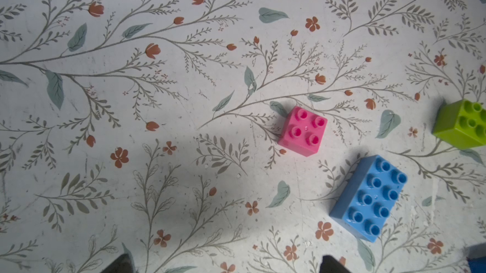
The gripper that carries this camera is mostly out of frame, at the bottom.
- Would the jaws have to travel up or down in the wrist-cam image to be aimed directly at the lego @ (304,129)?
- Up
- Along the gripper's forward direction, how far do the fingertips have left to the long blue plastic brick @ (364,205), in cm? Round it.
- 6 cm
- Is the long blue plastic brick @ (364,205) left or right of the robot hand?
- Right
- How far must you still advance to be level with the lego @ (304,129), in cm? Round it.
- 9 cm
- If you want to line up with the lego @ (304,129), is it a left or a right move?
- Right
